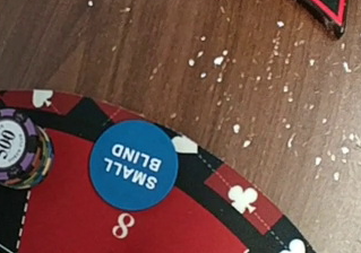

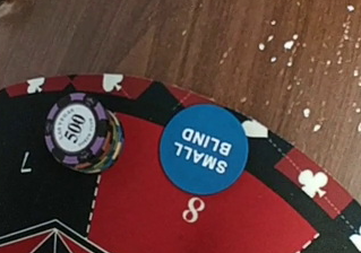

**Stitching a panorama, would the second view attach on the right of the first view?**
No

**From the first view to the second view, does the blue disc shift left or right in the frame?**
Right

